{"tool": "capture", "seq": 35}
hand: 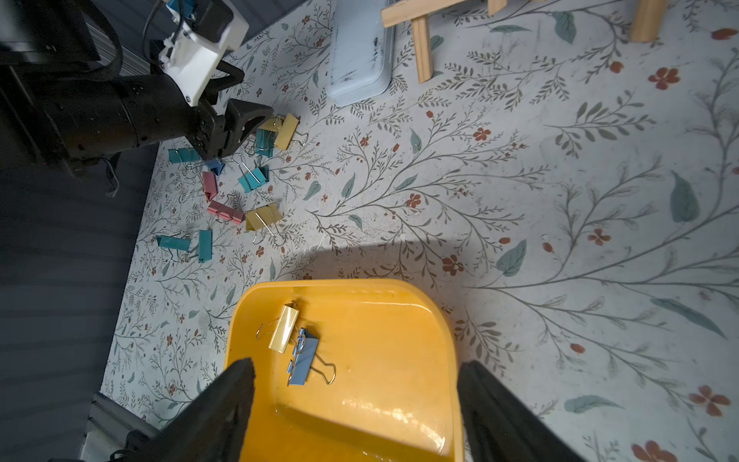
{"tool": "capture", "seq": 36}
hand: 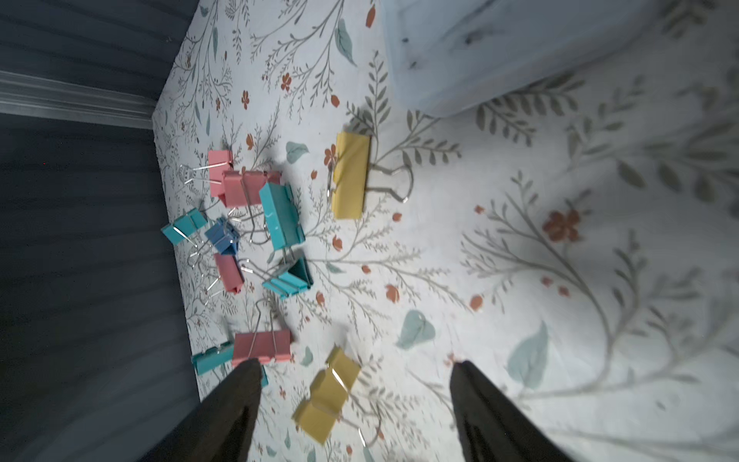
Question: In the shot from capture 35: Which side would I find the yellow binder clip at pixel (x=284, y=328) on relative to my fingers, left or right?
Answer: left

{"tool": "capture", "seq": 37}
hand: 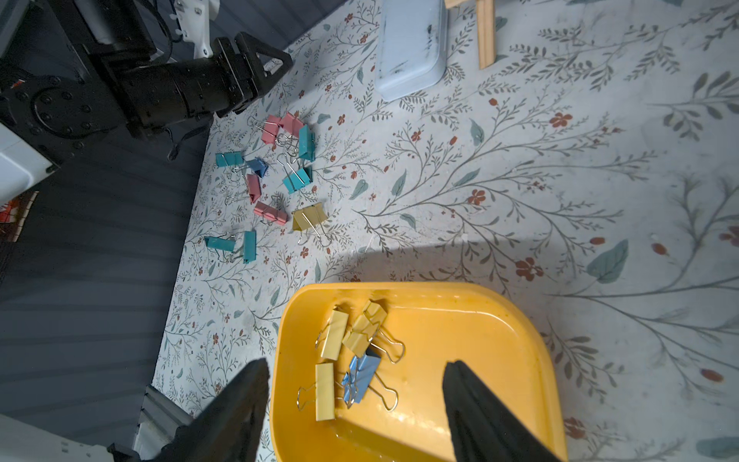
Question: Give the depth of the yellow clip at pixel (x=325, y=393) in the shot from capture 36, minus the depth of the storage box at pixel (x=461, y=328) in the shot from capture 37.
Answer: -0.060 m

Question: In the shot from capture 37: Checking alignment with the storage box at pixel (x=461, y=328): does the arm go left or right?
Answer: right

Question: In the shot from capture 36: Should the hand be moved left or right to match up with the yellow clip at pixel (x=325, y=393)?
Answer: left

